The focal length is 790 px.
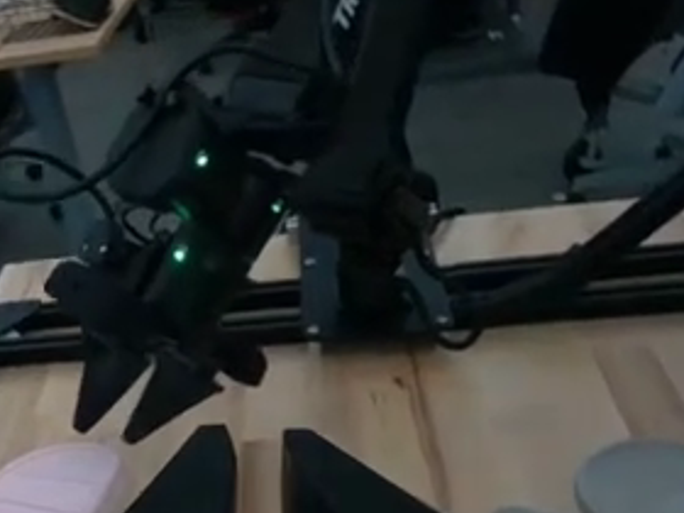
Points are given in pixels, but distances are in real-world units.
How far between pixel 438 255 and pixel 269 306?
0.18 metres

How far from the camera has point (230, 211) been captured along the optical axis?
47.8 centimetres

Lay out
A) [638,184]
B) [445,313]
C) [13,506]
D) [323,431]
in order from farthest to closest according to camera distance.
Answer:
[638,184]
[445,313]
[323,431]
[13,506]

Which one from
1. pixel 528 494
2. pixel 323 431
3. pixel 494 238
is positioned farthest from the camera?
pixel 494 238

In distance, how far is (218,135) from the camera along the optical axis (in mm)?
460

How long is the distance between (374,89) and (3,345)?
0.42 metres

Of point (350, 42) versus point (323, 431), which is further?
point (323, 431)

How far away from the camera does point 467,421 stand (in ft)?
2.04

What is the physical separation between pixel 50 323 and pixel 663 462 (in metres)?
0.54

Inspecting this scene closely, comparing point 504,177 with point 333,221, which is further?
point 504,177

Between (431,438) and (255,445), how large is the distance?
133 millimetres

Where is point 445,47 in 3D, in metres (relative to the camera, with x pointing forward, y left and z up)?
(2.726, -0.314, 0.664)

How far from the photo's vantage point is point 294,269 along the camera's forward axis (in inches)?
31.53

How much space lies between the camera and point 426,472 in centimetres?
57.9

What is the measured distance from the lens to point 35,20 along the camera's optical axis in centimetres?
199.3

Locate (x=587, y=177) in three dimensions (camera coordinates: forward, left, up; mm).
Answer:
(2521, -696, 224)

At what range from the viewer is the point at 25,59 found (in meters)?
1.82

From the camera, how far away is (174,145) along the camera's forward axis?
0.45 meters

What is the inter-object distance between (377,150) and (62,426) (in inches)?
13.45

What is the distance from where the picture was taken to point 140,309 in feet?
1.50

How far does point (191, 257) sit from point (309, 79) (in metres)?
0.13

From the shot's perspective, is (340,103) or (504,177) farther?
(504,177)

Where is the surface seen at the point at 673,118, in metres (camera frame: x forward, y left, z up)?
(2.090, -0.763, 0.318)
